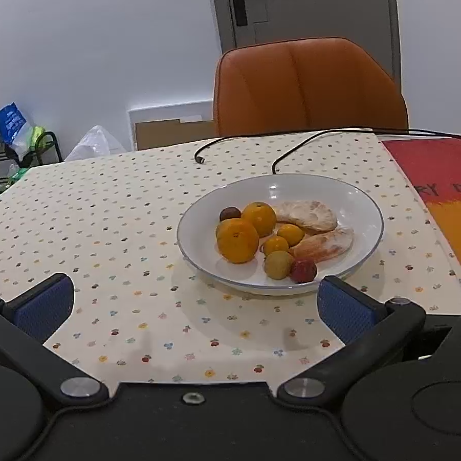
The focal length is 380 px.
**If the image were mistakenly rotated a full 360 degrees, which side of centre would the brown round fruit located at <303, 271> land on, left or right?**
right

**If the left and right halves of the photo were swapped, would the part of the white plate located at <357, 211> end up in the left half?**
yes

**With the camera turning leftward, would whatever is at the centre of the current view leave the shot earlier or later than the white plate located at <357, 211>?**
later

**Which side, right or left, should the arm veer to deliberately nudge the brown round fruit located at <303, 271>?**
right

